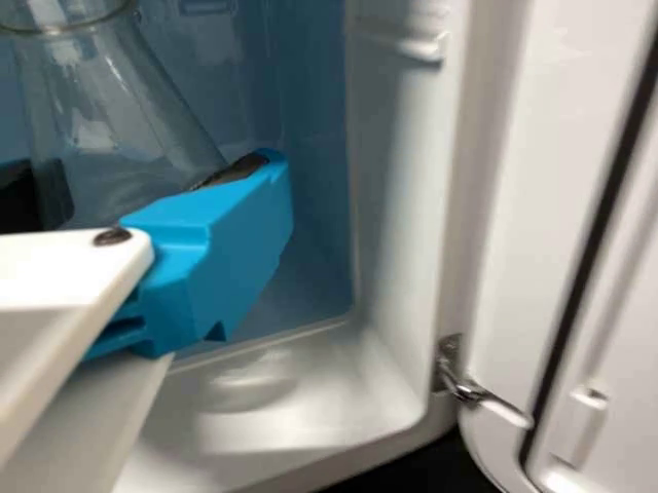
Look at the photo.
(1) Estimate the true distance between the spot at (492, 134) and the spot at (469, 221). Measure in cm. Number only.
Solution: 3.0
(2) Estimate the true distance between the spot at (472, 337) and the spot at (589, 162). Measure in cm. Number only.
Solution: 8.1
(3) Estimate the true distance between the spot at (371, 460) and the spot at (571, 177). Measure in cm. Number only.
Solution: 15.7
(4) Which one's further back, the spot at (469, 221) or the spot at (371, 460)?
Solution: spot at (371, 460)
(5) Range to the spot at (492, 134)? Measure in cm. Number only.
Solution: 13.5
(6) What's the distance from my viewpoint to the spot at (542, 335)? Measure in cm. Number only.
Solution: 15.0
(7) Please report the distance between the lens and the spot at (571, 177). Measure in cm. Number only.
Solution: 12.3
